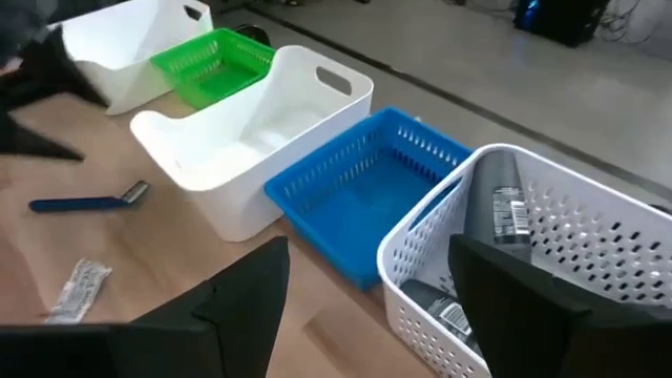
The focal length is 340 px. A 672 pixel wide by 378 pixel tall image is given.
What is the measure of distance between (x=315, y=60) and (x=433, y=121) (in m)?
1.51

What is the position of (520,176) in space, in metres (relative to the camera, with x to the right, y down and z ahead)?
(0.126, -0.008, 0.241)

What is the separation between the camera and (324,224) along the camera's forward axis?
309 mm

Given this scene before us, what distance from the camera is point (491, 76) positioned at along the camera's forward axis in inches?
81.05

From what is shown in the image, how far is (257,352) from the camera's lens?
7.7 centimetres

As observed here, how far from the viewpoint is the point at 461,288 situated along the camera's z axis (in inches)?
3.81

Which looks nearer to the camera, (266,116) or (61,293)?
(61,293)

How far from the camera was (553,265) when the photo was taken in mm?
265

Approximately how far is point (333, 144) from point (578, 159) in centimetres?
167.9

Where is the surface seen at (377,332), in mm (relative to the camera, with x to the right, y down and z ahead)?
(25, 104, 246)

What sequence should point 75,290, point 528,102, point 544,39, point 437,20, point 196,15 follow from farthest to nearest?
1. point 437,20
2. point 544,39
3. point 528,102
4. point 196,15
5. point 75,290

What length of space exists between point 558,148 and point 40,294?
1873mm

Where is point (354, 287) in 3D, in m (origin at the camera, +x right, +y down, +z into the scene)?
(0.009, 0.078, 0.269)

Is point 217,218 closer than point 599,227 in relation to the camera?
No

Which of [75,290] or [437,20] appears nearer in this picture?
[75,290]

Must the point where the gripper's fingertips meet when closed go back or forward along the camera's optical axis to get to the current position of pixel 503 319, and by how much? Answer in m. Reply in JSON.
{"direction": "back", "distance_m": 0.032}

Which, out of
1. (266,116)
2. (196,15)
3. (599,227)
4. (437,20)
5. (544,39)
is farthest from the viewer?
(437,20)

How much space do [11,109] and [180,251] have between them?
15.31 inches

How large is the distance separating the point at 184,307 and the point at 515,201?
22.0 centimetres

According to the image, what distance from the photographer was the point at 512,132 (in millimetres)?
1702

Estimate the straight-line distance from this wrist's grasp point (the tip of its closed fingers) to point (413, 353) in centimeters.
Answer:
16.3

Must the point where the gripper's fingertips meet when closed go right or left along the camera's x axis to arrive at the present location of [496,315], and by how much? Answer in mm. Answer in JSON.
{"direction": "right", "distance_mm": 25}

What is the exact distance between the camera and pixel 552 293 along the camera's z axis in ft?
0.22

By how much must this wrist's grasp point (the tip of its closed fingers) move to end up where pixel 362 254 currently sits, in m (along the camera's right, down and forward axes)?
(0.006, 0.037, 0.177)

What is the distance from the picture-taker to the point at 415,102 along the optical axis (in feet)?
6.25

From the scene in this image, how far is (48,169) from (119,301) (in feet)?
0.72

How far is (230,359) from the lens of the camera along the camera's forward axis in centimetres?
6.2
